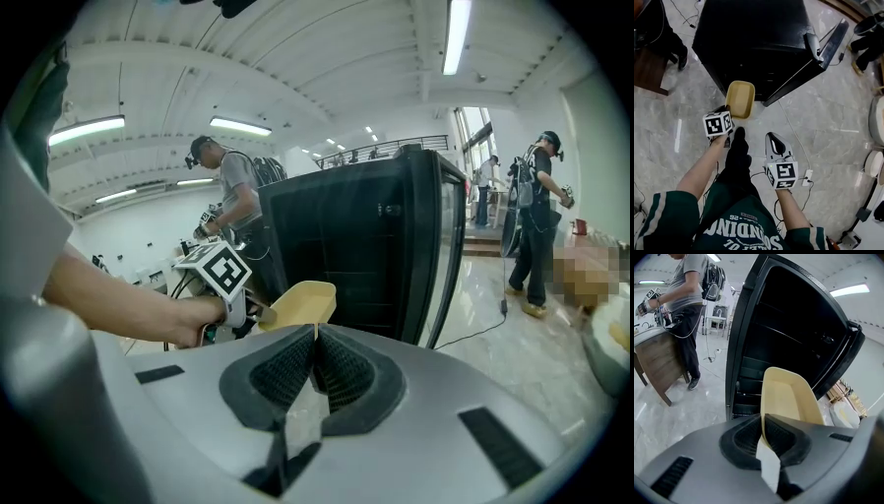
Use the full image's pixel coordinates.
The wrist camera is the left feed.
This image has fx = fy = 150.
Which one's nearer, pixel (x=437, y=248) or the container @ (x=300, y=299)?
pixel (x=437, y=248)
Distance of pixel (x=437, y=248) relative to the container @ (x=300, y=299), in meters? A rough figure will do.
0.31
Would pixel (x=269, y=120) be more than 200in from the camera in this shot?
No.
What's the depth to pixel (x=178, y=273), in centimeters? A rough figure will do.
17
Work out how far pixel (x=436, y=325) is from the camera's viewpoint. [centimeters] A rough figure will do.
52
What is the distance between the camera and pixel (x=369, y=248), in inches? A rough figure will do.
16
